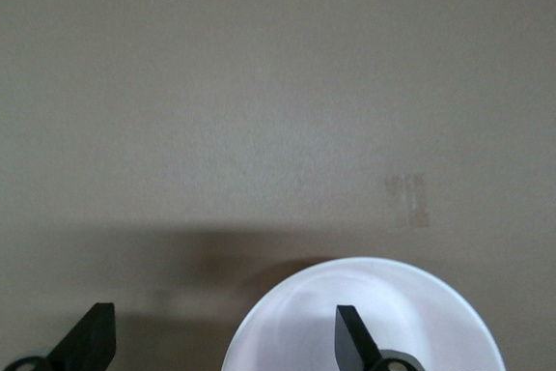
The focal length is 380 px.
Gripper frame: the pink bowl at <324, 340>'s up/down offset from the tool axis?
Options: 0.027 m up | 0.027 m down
0.027 m down
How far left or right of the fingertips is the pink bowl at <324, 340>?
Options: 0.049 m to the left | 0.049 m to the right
0.049 m to the right
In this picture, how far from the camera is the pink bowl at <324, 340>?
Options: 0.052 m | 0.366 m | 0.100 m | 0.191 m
0.191 m
